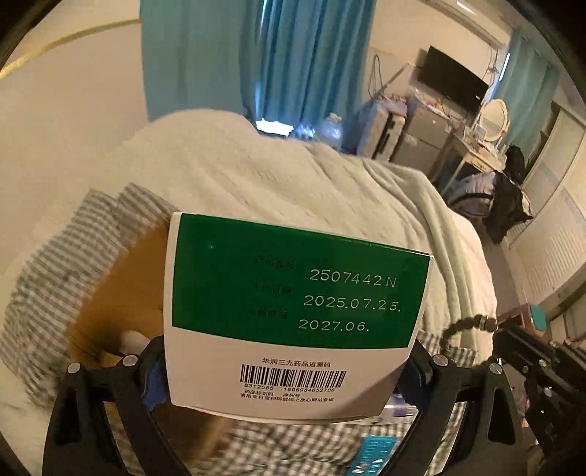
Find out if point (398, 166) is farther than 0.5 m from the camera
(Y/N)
Y

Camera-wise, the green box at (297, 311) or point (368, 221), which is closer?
The green box at (297, 311)

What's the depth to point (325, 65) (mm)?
Approximately 1445 mm

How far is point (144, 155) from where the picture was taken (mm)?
Approximately 513 mm

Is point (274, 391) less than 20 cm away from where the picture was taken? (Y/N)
Y

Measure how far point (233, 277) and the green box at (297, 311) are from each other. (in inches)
Approximately 0.9 in

